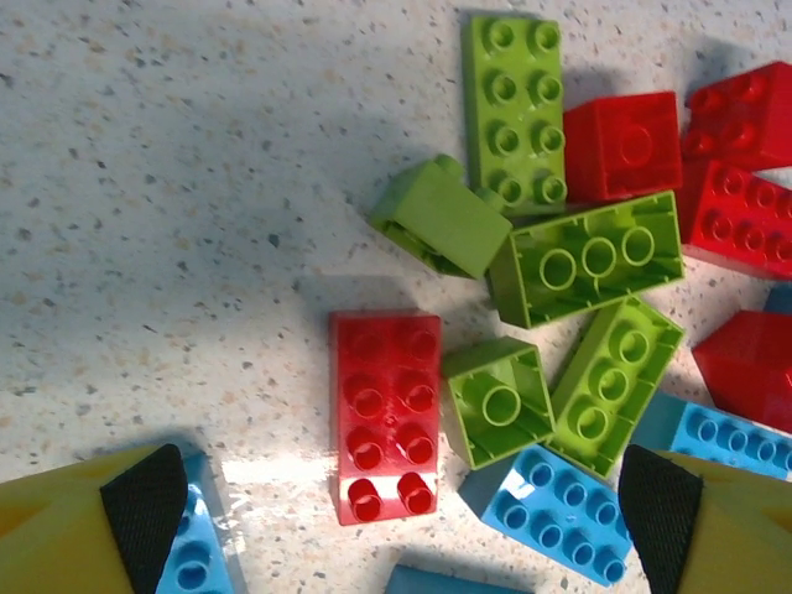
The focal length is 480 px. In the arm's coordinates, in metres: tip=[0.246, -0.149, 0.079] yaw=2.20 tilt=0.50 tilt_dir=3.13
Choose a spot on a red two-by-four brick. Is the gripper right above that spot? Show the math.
Red two-by-four brick: at (385, 415)
Spot straight below the gripper: (351, 400)
Offset right in the picture ≈ 0.012 m
Offset up in the picture ≈ -0.006 m
Picture right, in the arm's axes = (cos(yaw), sin(yaw)) = (cos(2.20), sin(2.20)) = (-0.589, 0.808)
Picture up, in the arm's axes = (-sin(yaw), cos(yaw)) = (-0.808, -0.589)
Move = offset right × picture right + offset up × picture up = 0.012 × (-0.589, 0.808) + (-0.006) × (-0.808, -0.589) = (-0.002, 0.013) m
New position = tip + move = (0.246, -0.149) + (-0.002, 0.013) = (0.244, -0.136) m
Distance to move = √((-0.002)² + 0.013²) = 0.013 m
Lined up (within 0.02 m)? 0.013 < 0.02, so yes
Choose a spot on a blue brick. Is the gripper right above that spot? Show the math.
Blue brick: at (557, 512)
Spot straight below the gripper: (351, 400)
Offset right in the picture ≈ 0.073 m
Offset up in the picture ≈ -0.047 m
Picture right, in the arm's axes = (cos(yaw), sin(yaw)) = (cos(2.20), sin(2.20)) = (-0.589, 0.808)
Picture up, in the arm's axes = (-sin(yaw), cos(yaw)) = (-0.808, -0.589)
Move = offset right × picture right + offset up × picture up = 0.073 × (-0.589, 0.808) + (-0.047) × (-0.808, -0.589) = (-0.005, 0.087) m
New position = tip + move = (0.246, -0.149) + (-0.005, 0.087) = (0.241, -0.062) m
Distance to move = √((-0.005)² + 0.087²) = 0.087 m
Lined up (within 0.02 m)? 0.087 ≥ 0.02, so no
